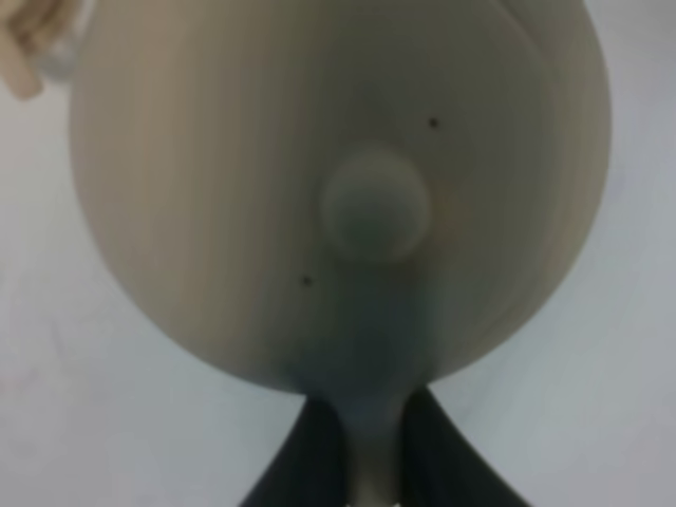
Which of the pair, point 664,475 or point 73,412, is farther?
point 664,475

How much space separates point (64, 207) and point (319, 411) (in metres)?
0.145

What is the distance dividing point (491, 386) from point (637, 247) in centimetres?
11.2

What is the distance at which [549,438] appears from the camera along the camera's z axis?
365mm

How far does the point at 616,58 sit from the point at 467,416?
0.619 ft

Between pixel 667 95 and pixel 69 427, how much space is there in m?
0.316

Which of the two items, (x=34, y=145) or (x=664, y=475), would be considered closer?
(x=34, y=145)

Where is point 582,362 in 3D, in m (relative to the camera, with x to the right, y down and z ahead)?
(0.137, 0.058, 0.355)

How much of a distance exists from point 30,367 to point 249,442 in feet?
0.307

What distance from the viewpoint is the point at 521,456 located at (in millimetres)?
357

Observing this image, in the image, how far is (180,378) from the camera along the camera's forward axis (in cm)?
25.0

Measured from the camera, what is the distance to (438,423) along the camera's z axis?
10.0 cm

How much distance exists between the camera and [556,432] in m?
0.366

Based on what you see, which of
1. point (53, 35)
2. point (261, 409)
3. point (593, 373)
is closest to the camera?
point (53, 35)

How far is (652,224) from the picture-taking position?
350 mm

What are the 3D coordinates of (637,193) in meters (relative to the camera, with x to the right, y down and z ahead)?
(0.159, -0.034, 0.338)

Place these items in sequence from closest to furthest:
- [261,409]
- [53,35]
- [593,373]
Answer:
[53,35]
[261,409]
[593,373]

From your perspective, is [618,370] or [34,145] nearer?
[34,145]

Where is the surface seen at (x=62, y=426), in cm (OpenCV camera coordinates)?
(-10.0, 6.1, 23.5)

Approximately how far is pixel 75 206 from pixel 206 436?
0.108 meters

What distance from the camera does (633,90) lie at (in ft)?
1.033

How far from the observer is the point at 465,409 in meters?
0.325

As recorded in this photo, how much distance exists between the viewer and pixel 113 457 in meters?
0.247
